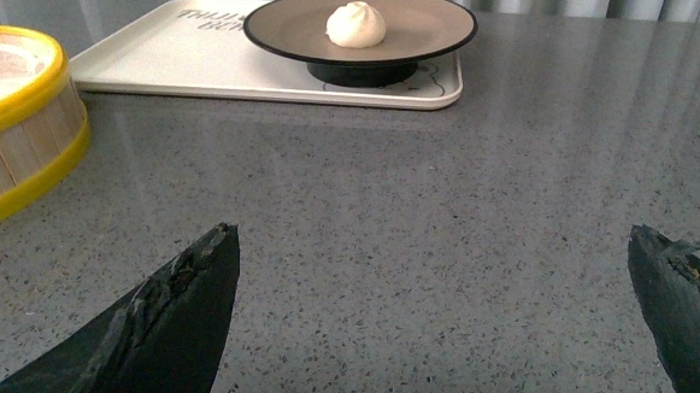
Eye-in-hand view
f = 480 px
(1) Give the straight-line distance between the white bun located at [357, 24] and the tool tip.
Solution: 37.8 cm
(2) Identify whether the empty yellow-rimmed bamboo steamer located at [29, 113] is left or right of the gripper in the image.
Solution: left
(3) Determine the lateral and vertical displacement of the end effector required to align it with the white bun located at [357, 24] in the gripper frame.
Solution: left: 3.5 cm; down: 7.1 cm
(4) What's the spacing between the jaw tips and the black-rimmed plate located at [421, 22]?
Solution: 44.1 cm
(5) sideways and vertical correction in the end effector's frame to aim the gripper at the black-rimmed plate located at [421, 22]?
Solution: right: 3.0 cm; down: 8.7 cm
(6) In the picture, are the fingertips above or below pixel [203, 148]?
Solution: below
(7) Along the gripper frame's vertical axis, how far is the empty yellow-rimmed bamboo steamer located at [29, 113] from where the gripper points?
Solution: down: 6.7 cm
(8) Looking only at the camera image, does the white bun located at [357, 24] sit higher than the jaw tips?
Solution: yes
